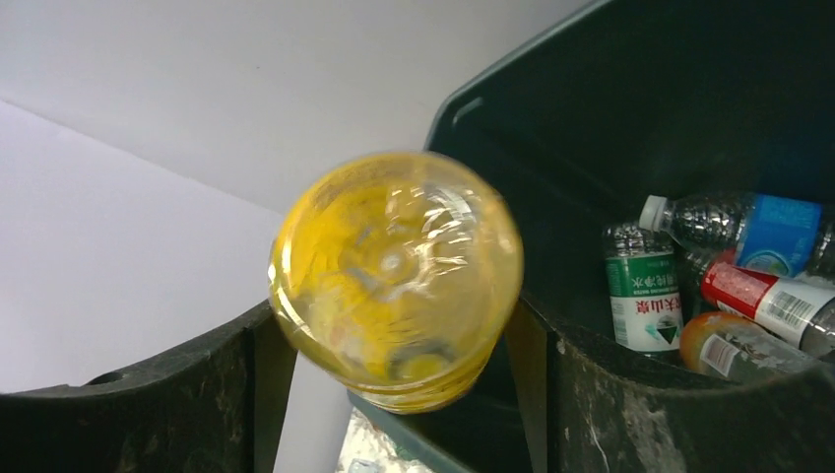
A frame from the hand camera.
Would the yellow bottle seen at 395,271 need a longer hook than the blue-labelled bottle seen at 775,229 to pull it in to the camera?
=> no
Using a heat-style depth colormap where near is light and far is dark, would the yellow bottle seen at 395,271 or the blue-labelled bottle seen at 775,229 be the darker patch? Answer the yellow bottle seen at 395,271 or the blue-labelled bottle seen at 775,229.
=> the blue-labelled bottle
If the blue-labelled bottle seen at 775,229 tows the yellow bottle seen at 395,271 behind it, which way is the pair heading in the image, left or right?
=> right
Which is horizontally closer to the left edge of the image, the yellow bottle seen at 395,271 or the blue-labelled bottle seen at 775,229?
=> the yellow bottle
